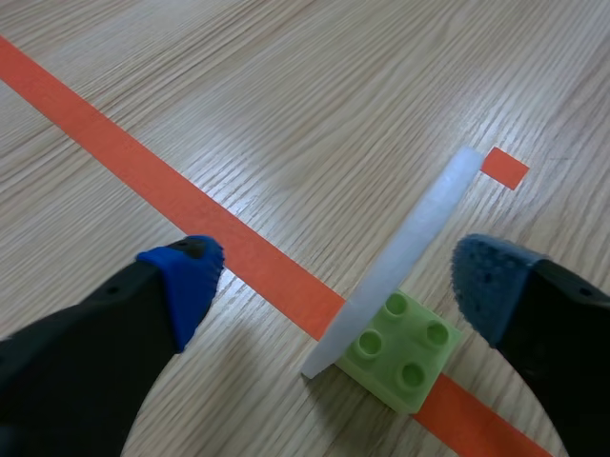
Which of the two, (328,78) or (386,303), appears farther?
(328,78)

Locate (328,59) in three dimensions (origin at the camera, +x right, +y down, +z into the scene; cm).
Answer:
(1.1, -10.1, 21.2)

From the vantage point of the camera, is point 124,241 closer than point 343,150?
Yes

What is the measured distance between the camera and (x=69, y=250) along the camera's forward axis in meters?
0.154

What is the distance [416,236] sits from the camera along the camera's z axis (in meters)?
0.159

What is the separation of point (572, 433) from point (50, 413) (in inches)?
4.00

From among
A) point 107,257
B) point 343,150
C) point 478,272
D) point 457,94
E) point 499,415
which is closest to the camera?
point 478,272

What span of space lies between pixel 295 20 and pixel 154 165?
0.423 feet

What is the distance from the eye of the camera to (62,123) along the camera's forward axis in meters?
0.184

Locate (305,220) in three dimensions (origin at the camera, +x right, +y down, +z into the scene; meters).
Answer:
(-0.001, -0.007, 0.164)

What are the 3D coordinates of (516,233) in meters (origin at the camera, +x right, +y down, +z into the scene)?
(0.091, -0.001, 0.164)

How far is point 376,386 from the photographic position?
0.118 m

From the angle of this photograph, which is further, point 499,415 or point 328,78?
point 328,78

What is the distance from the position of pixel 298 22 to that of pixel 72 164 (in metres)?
0.152

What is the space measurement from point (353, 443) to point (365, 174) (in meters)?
0.112

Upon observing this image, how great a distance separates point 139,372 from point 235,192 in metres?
0.097

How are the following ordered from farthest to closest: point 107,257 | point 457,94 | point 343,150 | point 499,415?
point 457,94
point 343,150
point 107,257
point 499,415

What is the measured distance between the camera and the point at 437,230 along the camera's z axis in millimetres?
163

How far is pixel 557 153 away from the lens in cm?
18.6

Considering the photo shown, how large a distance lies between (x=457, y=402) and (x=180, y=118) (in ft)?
0.578

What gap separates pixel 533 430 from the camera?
12.8 centimetres

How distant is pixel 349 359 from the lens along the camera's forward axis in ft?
0.393

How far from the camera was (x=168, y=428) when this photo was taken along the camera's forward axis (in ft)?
0.411
